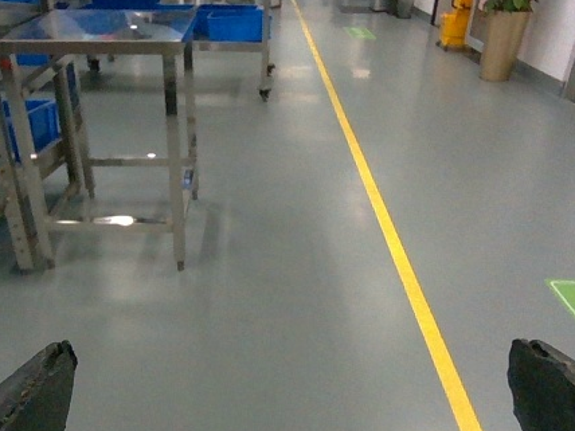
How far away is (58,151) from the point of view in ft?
7.275

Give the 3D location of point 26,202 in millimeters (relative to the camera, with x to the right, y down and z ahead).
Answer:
(-921, -48, 1840)

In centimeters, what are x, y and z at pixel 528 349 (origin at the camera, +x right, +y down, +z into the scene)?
(4.3, 2.4, 9.8)

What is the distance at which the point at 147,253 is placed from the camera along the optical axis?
1.974 meters

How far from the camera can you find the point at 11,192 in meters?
1.658

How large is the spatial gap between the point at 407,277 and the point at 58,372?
190.6 cm

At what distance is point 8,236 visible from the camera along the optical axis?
2.020 meters

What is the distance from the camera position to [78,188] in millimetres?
2337

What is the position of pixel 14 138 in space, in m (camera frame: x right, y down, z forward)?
(-0.922, -0.260, 1.765)

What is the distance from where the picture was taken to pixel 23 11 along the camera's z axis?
73.56 inches

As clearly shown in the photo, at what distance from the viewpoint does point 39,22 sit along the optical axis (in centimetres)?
179.1

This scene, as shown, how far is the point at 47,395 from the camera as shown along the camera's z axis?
0.082 metres

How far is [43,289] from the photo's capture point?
68.41 inches
